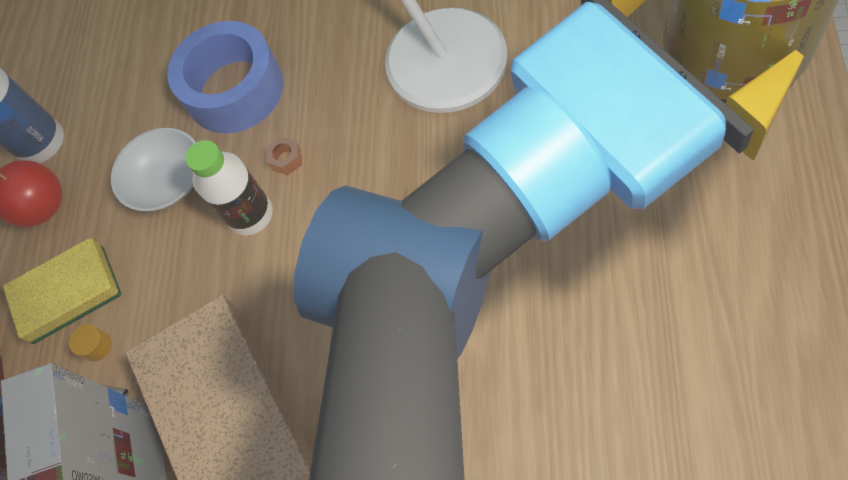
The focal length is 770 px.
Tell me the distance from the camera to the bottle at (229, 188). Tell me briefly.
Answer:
Somewhere near 0.693 m.
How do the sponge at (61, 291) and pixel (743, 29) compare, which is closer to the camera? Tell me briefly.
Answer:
Pixel (743, 29).
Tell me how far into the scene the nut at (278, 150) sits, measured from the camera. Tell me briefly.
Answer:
Roughly 0.794 m.
